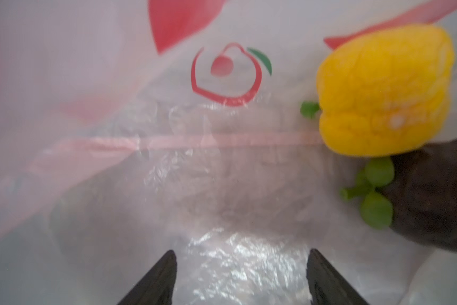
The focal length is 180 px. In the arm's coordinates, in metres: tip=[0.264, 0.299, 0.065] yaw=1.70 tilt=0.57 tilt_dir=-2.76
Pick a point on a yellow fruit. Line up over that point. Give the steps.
Yellow fruit: pixel (385, 93)
Where the gripper would land: (249, 230)
Gap right in the image ≈ 0.068 m
Gap up in the image ≈ 0.075 m
Image right, in the arm's axes = (cos(yaw), sin(yaw)) = (cos(1.70), sin(1.70)) = (-0.129, 0.992)
Image up, in the arm's axes = (-sin(yaw), cos(yaw)) = (-0.992, -0.129)
Move = gap right × image right + gap up × image up = 0.068 × (-0.129, 0.992) + 0.075 × (-0.992, -0.129) = (-0.083, 0.058) m
New position = tip + move = (0.264, 0.299) + (-0.083, 0.058) = (0.181, 0.357) m
Length of the move = √((-0.083)² + 0.058²) = 0.101 m
Already lined up (within 0.02 m)? 0.101 ≥ 0.02, so no
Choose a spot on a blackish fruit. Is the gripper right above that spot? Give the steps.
Blackish fruit: pixel (445, 198)
Where the gripper would land: (249, 230)
Gap right in the image ≈ 0.098 m
Gap up in the image ≈ 0.031 m
Image right, in the arm's axes = (cos(yaw), sin(yaw)) = (cos(1.70), sin(1.70)) = (-0.129, 0.992)
Image up, in the arm's axes = (-sin(yaw), cos(yaw)) = (-0.992, -0.129)
Move = gap right × image right + gap up × image up = 0.098 × (-0.129, 0.992) + 0.031 × (-0.992, -0.129) = (-0.043, 0.093) m
New position = tip + move = (0.264, 0.299) + (-0.043, 0.093) = (0.221, 0.392) m
Length of the move = √((-0.043)² + 0.093²) = 0.102 m
Lined up (within 0.02 m)? 0.102 ≥ 0.02, so no
